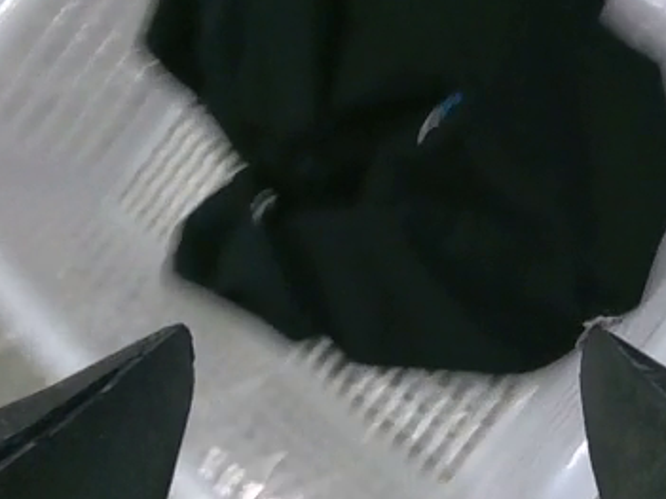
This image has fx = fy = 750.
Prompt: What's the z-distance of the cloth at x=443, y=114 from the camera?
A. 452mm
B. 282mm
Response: B.

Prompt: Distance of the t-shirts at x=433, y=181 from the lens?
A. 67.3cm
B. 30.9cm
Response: B.

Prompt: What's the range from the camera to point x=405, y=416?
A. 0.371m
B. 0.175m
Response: A.

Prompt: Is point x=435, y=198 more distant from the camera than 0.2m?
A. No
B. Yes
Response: B.

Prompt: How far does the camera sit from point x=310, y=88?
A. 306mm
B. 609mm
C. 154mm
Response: A.

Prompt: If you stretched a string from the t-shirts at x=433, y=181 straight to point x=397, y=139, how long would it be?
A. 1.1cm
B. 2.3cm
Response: B.

